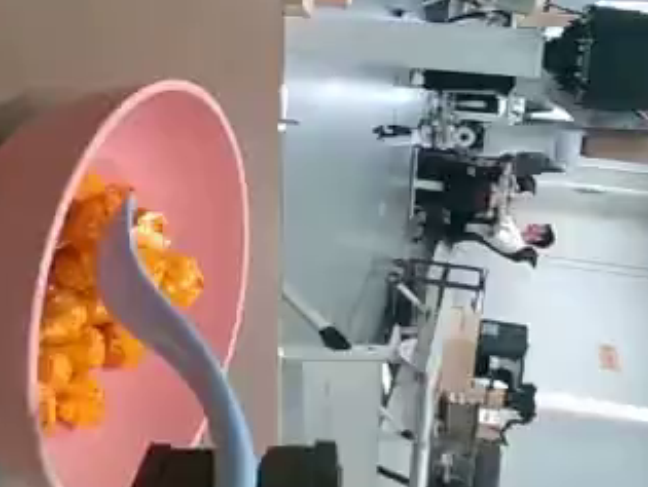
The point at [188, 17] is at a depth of 0.37 m.
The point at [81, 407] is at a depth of 0.26 m.
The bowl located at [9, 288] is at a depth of 0.18 m.
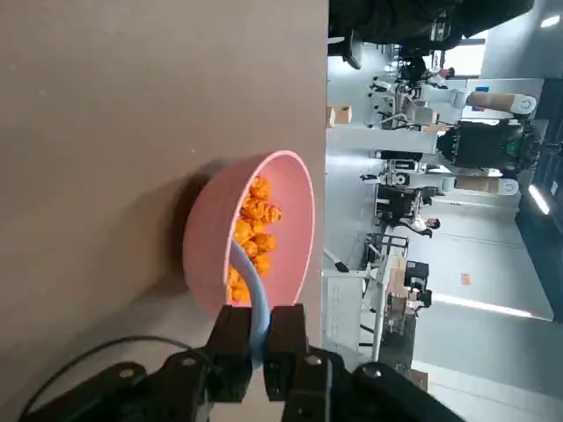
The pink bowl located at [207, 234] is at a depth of 0.19 m.
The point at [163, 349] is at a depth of 0.22 m.
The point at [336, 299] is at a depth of 2.56 m.
